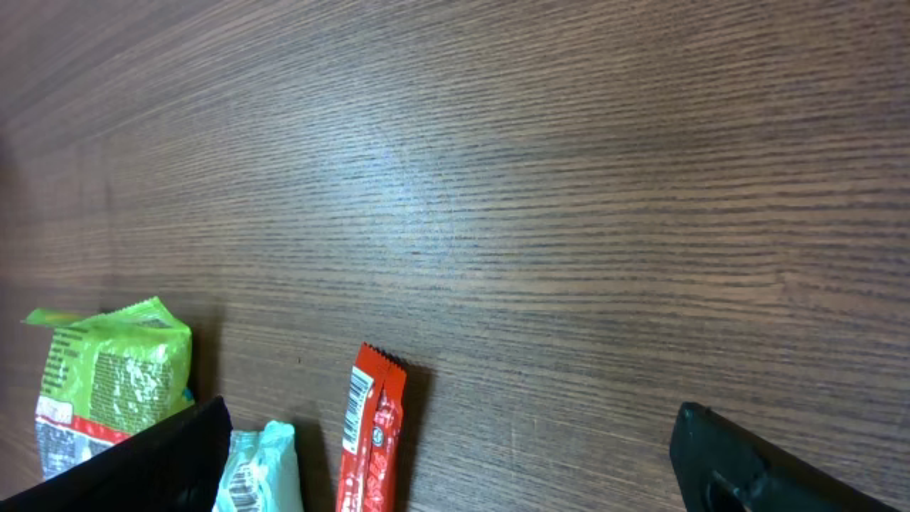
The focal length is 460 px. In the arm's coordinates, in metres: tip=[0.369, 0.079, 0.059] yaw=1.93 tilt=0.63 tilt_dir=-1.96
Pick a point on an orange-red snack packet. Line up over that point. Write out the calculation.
Orange-red snack packet: at (374, 413)
Where the gripper would land: (547, 354)
Gap right in the image ~ -0.066 m
Gap up in the image ~ -0.030 m
Image right, in the arm's axes = (cos(yaw), sin(yaw)) = (cos(1.93), sin(1.93)) = (-0.352, 0.936)
Image up, in the arm's axes = (-sin(yaw), cos(yaw)) = (-0.936, -0.352)
Move = gap right * image right + gap up * image up = -0.066 * (-0.352, 0.936) + (-0.030) * (-0.936, -0.352) = (0.051, -0.051) m
Goal = tip + move = (0.369, 0.079) + (0.051, -0.051) = (0.420, 0.028) m
Length of the move = sqrt(0.051**2 + (-0.051)**2) = 0.072 m
Lined up before the move (within 0.02 m)? 0.072 >= 0.02, so no
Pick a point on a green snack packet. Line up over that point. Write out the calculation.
Green snack packet: at (118, 357)
Where the gripper would land: (547, 354)
Gap right in the image ~ -0.232 m
Gap up in the image ~ -0.026 m
Image right, in the arm's axes = (cos(yaw), sin(yaw)) = (cos(1.93), sin(1.93)) = (-0.352, 0.936)
Image up, in the arm's axes = (-sin(yaw), cos(yaw)) = (-0.936, -0.352)
Move = gap right * image right + gap up * image up = -0.232 * (-0.352, 0.936) + (-0.026) * (-0.936, -0.352) = (0.106, -0.208) m
Goal = tip + move = (0.369, 0.079) + (0.106, -0.208) = (0.475, -0.129) m
Length of the move = sqrt(0.106**2 + (-0.208)**2) = 0.233 m
Lined up before the move (within 0.02 m)? 0.233 >= 0.02, so no
